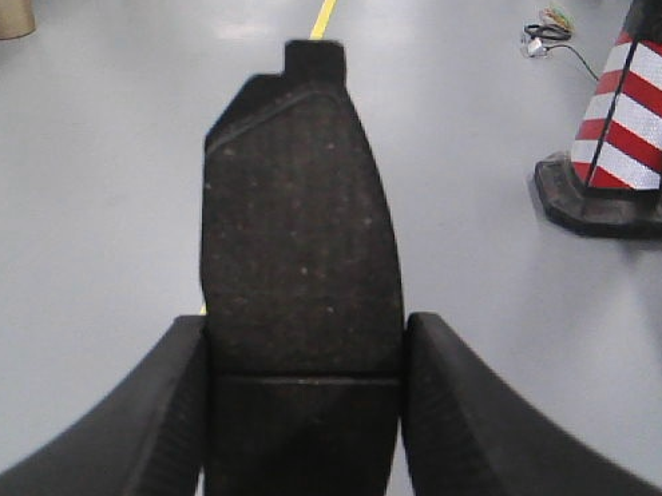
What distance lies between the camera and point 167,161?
7.003 ft

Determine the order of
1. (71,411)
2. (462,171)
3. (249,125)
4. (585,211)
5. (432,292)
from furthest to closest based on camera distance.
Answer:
(462,171)
(585,211)
(432,292)
(71,411)
(249,125)

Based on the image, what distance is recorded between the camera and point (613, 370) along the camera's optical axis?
4.745 ft

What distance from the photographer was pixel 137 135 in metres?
2.268

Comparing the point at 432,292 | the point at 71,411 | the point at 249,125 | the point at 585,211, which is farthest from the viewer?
the point at 585,211

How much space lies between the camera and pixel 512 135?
2.244 m

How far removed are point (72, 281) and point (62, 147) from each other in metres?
0.735

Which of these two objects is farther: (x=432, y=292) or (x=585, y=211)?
(x=585, y=211)

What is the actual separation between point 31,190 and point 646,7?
69.65 inches

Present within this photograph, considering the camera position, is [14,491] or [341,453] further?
[341,453]

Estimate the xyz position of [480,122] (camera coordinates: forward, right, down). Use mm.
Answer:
(2323, 526, -443)

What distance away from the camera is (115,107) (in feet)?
8.037

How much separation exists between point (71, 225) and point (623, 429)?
145.9cm

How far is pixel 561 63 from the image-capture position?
271.5 centimetres

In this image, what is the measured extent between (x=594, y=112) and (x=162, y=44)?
6.391ft

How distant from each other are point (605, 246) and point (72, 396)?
4.408 ft

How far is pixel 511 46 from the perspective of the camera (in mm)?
2865

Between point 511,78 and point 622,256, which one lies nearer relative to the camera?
point 622,256

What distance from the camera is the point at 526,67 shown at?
268.6cm

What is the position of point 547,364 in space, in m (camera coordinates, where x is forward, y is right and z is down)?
(1.460, 0.461, 0.246)

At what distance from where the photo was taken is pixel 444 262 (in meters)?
1.724

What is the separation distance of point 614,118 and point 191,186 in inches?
47.11

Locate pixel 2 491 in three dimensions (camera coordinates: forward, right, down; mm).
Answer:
(68, -33, 24)
